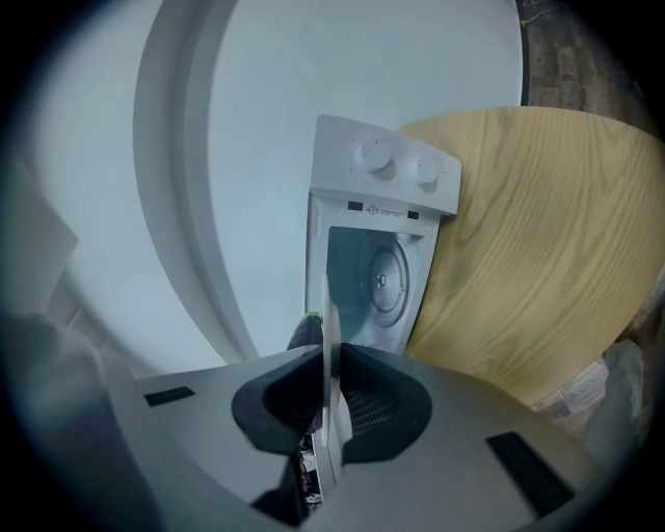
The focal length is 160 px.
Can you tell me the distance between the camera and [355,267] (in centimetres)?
52.6

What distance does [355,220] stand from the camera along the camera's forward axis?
0.751 feet

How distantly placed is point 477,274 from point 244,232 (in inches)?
25.59

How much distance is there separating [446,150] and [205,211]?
0.709m

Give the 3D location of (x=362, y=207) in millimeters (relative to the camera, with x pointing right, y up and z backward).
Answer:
(39, 86, -223)

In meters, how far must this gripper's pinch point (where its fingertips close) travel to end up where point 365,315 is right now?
0.409

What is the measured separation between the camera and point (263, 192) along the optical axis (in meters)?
0.450

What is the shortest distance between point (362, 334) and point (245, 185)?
57.5 centimetres

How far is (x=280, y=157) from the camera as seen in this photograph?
398 mm

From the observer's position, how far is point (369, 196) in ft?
0.650

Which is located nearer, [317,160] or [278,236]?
[317,160]

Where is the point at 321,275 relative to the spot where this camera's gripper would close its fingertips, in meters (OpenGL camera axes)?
(-0.015, 0.036, -0.140)

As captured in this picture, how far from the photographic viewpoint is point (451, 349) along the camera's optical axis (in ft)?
0.768

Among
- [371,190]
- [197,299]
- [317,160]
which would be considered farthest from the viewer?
[197,299]

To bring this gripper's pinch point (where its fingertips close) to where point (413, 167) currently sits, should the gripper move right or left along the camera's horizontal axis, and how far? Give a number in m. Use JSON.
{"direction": "right", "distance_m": 0.111}

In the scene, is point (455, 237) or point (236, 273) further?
point (236, 273)

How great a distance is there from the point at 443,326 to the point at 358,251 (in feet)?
1.080

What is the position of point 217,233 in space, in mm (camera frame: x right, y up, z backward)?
(-436, 118, -497)

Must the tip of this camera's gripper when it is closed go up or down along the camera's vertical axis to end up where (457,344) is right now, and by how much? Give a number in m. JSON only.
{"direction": "down", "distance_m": 0.090}

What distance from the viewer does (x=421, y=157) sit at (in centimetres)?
17.3

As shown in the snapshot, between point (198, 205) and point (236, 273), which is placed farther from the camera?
point (236, 273)

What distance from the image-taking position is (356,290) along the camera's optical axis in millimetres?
550

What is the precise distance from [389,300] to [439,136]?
39.9 centimetres

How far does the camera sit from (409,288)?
0.992ft

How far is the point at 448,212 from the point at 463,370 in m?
0.278

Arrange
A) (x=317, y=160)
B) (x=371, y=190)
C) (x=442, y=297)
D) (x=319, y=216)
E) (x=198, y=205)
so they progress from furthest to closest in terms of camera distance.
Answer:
1. (x=198, y=205)
2. (x=442, y=297)
3. (x=319, y=216)
4. (x=371, y=190)
5. (x=317, y=160)

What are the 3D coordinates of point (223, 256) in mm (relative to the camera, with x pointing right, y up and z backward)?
(-448, 36, -553)
